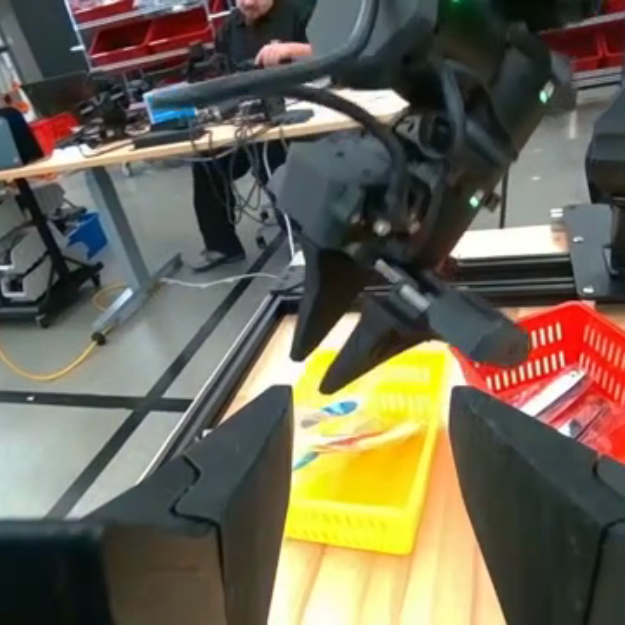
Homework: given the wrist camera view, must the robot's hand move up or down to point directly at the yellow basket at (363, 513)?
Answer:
down
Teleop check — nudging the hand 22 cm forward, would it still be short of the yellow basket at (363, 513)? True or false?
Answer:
false
